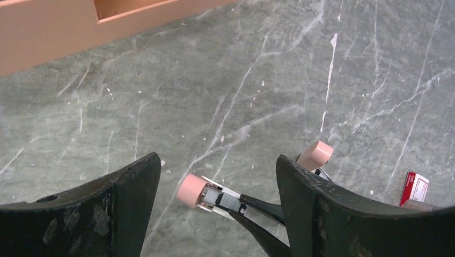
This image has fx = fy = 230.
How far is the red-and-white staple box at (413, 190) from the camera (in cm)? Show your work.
Real size ≈ 3.7 cm
Opposite edges: (403, 188), (425, 193)
Size in pixels = √((425 − 403)² + (193 − 188)²) = 23 px
Distance from the camera = focal length × real size ÷ size in pixels = 230 × 3.7 ÷ 23 = 37.0 cm
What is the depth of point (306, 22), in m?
0.302
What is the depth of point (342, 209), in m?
0.065
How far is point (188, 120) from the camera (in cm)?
23.7
